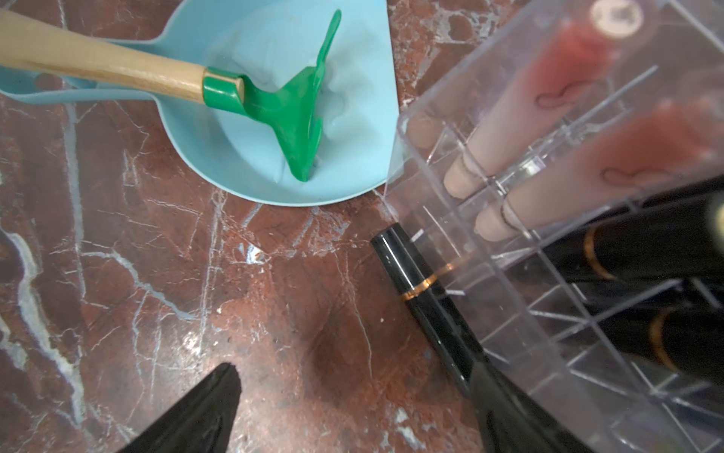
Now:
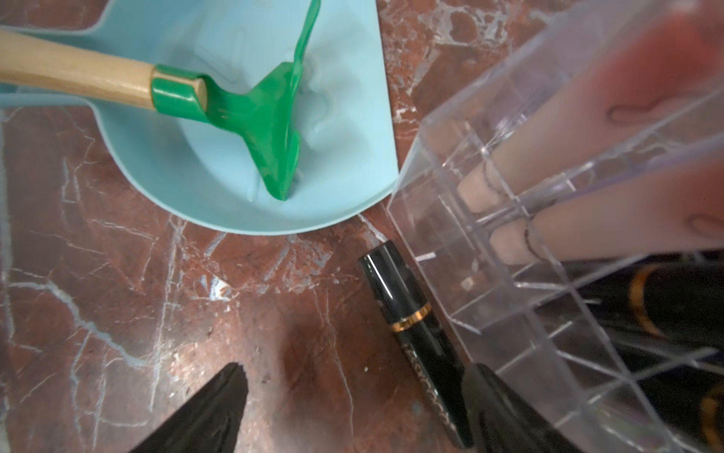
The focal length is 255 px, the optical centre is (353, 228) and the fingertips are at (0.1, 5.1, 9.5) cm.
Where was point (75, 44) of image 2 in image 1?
[147, 51]
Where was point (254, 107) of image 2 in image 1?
[282, 104]
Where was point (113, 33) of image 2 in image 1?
[173, 42]
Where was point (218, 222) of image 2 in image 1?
[254, 196]
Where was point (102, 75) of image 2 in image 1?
[166, 74]
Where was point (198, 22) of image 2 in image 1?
[237, 33]
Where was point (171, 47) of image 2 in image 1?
[215, 54]
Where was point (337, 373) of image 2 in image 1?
[357, 323]
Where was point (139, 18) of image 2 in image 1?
[191, 31]
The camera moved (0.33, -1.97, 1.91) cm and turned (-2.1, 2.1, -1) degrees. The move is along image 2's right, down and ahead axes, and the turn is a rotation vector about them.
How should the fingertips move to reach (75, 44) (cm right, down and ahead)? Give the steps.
In image 1: (147, 51)
Lens distortion: small
Without the rotation = (147, 51) rotated by (2.1, -2.1, 1) degrees = (128, 27)
Shift in x = 128 - 75 = 53 px
Pixels from centre = 128 - 353 = -225 px
Depth = (focal length × move right - pixels from centre × move ahead) / shift = (255 × 0.33 - (-225) × 1.91) / 53 = (84.15 - (-429.75)) / 53 = 513.9 / 53 = 9.7 cm
Right of the camera ≈ -10.6 cm
Down from the camera ≈ -6.5 cm
From the fingertips = (right, down, depth) - fingertips = (-10.6, -6.5, 9.7) - (0.1, 5.1, 9.5) = (-10.7, -11.6, 0.2) cm
Would the fingertips close on that exact spot? no
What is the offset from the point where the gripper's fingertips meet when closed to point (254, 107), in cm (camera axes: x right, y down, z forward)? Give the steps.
In image 1: (282, 104)
Lens distortion: small, but non-square pixels can throw off triangulation
Estimated depth ≈ 12.4 cm
Right of the camera ≈ -4.8 cm
Down from the camera ≈ -5.5 cm
From the fingertips = (right, down, depth) - fingertips = (-4.8, -5.5, 12.4) - (0.1, 5.1, 9.5) = (-4.9, -10.6, 2.9) cm
Would the fingertips close on that exact spot? no
